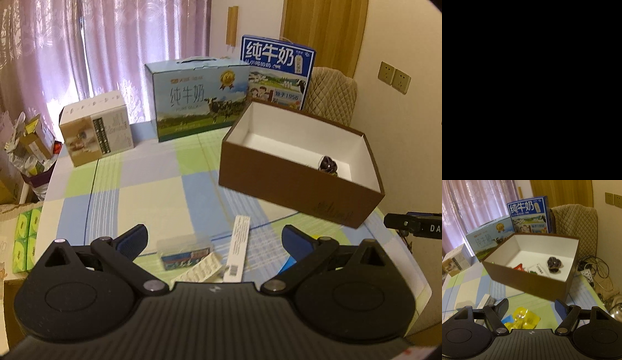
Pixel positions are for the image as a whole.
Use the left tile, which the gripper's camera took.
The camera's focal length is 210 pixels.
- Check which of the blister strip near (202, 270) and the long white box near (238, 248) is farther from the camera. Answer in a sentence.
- The long white box is further.
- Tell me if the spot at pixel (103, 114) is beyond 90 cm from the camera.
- no
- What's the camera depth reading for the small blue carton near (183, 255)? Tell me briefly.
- Roughly 29.2 cm from the viewpoint.
